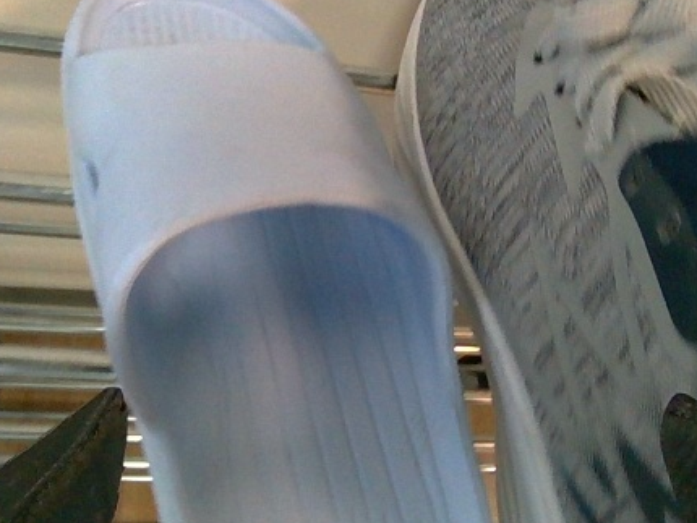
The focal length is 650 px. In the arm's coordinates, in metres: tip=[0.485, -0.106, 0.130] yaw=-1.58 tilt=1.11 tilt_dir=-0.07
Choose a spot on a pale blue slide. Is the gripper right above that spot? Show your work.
Pale blue slide: at (260, 308)
Where the gripper would land: (332, 508)
Gap right in the image ≈ -0.022 m
Gap up in the image ≈ 0.050 m
Image right, in the arm's axes = (cos(yaw), sin(yaw)) = (cos(-1.58), sin(-1.58)) = (-0.009, -1.000)
Image up, in the arm's axes = (-sin(yaw), cos(yaw)) = (1.000, -0.009)
Move = gap right · image right + gap up · image up = -0.022 · (-0.009, -1.000) + 0.050 · (1.000, -0.009) = (0.050, 0.022) m
Goal = tip + move = (0.485, -0.106) + (0.050, 0.022) = (0.535, -0.084) m
Distance to move = √(0.050² + 0.022²) = 0.055 m
Lined up (within 0.02 m)? 0.055 ≥ 0.02, so no
